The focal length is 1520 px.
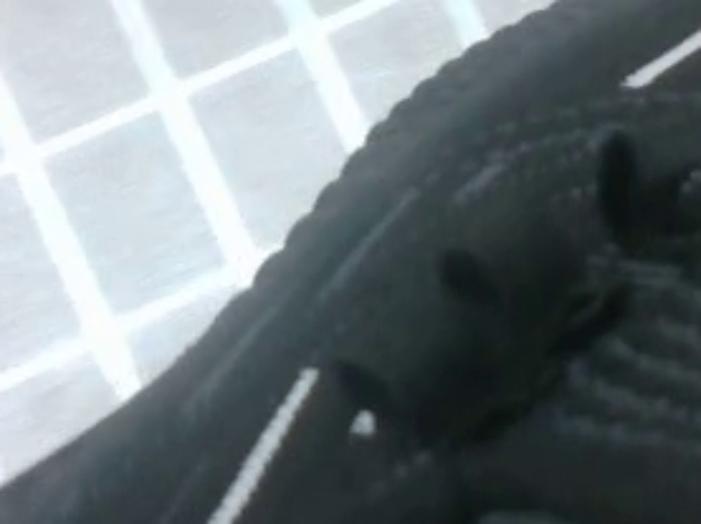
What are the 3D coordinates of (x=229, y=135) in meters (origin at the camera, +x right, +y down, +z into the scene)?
(-0.031, -0.032, 0.385)

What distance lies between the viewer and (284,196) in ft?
1.262

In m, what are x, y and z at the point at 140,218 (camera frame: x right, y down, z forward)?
(-0.052, -0.011, 0.379)

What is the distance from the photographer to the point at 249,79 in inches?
15.28

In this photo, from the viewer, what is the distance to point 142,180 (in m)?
0.381

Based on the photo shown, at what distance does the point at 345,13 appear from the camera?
0.393 m

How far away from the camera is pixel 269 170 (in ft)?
1.264

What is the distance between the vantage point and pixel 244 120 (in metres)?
0.386

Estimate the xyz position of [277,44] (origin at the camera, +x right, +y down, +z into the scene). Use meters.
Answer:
(-0.019, -0.056, 0.390)

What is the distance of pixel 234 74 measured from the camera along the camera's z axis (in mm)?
388

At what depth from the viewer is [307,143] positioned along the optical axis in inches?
15.25

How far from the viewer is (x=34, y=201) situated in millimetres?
377
